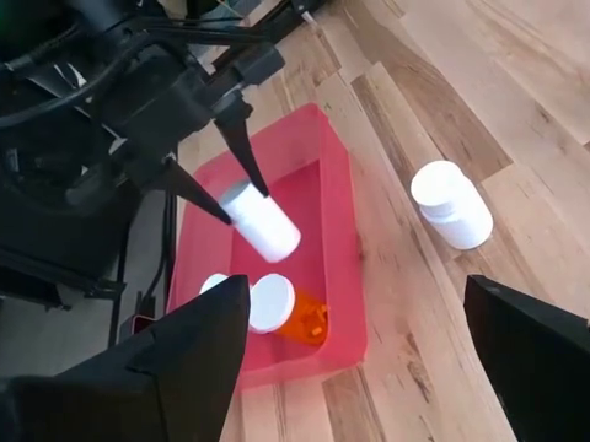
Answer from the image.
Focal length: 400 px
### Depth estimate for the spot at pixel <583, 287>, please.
0.239 meters.

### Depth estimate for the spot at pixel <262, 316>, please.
0.311 meters.

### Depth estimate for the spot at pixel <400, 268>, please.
0.330 meters.

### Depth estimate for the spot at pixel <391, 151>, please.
0.396 meters.

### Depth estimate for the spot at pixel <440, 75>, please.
0.401 meters.

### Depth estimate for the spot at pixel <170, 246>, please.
0.576 meters.

